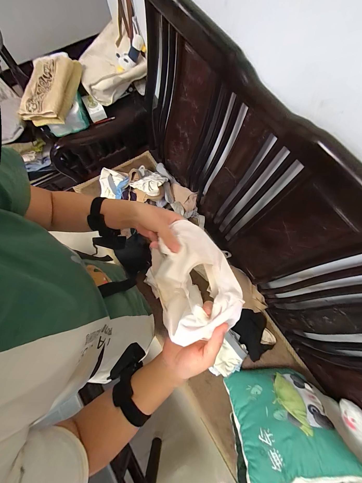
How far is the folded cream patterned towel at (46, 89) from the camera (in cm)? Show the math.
Endpoints: (61, 52), (37, 127)
Real size ≈ 36.6 cm
Size in pixels = √((61 − 37)² + (127 − 52)²) = 79 px
Focal length ≈ 190 px
Depth = focal length × real size ÷ size in pixels = 190 × 36.6 ÷ 79 = 88.0 cm
